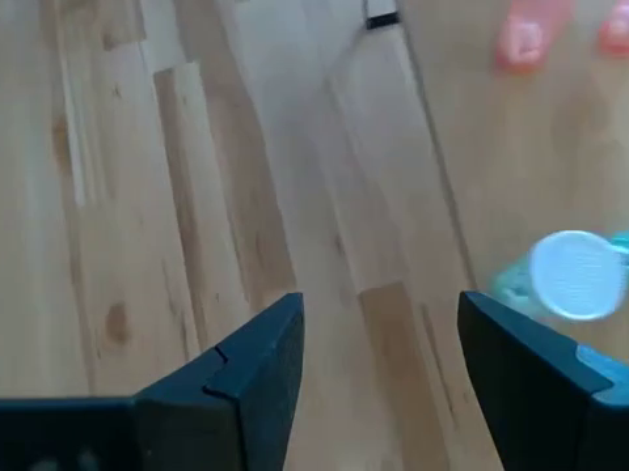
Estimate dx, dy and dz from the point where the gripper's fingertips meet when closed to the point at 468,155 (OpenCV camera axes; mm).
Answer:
(52, -56, 84)

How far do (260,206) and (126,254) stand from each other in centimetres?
11.9

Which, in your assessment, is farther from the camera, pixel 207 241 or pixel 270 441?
pixel 207 241

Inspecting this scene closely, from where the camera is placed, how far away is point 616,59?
188mm

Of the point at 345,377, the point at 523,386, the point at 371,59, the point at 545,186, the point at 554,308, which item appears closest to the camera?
the point at 523,386

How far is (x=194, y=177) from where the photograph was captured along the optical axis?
37.2 centimetres

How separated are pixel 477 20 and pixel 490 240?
0.111 meters

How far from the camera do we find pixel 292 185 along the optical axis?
1.167 feet

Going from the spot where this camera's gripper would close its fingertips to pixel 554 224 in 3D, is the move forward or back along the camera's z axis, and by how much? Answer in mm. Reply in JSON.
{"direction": "forward", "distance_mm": 70}

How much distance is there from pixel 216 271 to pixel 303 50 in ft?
0.685

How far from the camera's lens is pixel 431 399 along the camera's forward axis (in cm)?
30.5

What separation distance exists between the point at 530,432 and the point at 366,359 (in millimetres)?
253

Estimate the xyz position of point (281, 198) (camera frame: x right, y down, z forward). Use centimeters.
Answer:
(-2.7, -3.1, 35.5)

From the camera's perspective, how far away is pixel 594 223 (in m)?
0.175

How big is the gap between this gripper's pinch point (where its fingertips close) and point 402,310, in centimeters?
22.1

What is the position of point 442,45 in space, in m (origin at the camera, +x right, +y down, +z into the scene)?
(0.063, -0.094, 0.205)

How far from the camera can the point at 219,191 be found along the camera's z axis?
1.197 feet

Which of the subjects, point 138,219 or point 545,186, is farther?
point 138,219

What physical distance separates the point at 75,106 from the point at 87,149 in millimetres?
47

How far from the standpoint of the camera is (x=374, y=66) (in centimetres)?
36.7

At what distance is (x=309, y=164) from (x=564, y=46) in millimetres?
207

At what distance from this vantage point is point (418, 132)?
1.140 ft

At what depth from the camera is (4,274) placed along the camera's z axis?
381 millimetres

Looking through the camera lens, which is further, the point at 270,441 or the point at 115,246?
the point at 115,246

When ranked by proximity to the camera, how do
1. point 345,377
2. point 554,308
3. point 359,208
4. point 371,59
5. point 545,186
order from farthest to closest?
1. point 371,59
2. point 359,208
3. point 345,377
4. point 545,186
5. point 554,308

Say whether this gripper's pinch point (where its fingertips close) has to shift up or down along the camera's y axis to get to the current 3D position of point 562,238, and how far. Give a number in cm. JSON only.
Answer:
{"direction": "up", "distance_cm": 1.8}

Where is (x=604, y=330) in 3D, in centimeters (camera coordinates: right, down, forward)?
(12.0, 4.0, 16.6)
